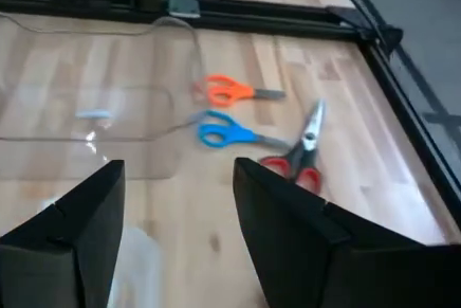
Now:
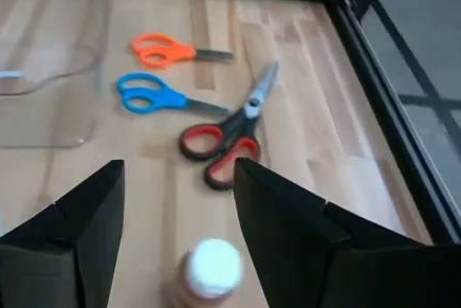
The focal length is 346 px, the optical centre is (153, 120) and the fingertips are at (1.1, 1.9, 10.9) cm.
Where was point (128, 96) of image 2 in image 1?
[204, 132]
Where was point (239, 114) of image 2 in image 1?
[299, 147]
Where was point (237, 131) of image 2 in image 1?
[300, 162]
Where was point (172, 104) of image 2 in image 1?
[242, 138]
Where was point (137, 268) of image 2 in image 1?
[235, 282]
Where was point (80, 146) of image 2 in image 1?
[170, 177]
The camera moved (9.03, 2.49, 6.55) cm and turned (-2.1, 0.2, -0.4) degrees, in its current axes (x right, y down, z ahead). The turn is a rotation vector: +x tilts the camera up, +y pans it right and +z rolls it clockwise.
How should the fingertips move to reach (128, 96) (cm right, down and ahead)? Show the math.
Same point in image 1: (204, 132)
Lens distortion: small
With the camera's turn undone = (204, 132) rotated by (2.1, -0.2, 0.4) degrees = (203, 120)
Parallax in x = 203 − 128 = 75 px
Pixels from centre = 203 − 153 = 50 px
Depth = (focal length × move right − pixels from centre × move ahead) ÷ parallax = (346 × 9.03 − 50 × 6.55) ÷ 75 = (3124.38 − 327.5) ÷ 75 = 2796.88 ÷ 75 = 37.3 cm
Right of the camera = (x − centre x) × depth ÷ focal length = (128 − 153) × 37.3 ÷ 346 = -2.7 cm
Down from the camera = (y − centre y) × depth ÷ focal length = (96 − 120) × 37.3 ÷ 346 = -2.6 cm
Offset = (right, down, depth) − fingertips = (-2.7, -2.6, 37.3) − (1.1, 1.9, 10.9) = (-3.8, -4.5, 26.4) cm
Between the fingers? no
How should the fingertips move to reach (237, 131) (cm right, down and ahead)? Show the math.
Same point in image 1: (300, 162)
Lens distortion: small
With the camera's turn undone = (300, 162) rotated by (2.1, -0.2, 0.4) degrees = (298, 150)
Parallax in x = 298 − 237 = 61 px
Pixels from centre = 298 − 153 = 145 px
Depth = (focal length × move right − pixels from centre × move ahead) ÷ parallax = (346 × 9.03 − 145 × 6.55) ÷ 61 = (3124.38 − 949.75) ÷ 61 = 2174.63 ÷ 61 = 35.6 cm
Right of the camera = (x − centre x) × depth ÷ focal length = (237 − 153) × 35.6 ÷ 346 = 8.6 cm
Down from the camera = (y − centre y) × depth ÷ focal length = (131 − 120) × 35.6 ÷ 346 = 1.1 cm
Offset = (right, down, depth) − fingertips = (8.6, 1.1, 35.6) − (1.1, 1.9, 10.9) = (7.5, -0.8, 24.7) cm
Between the fingers? no
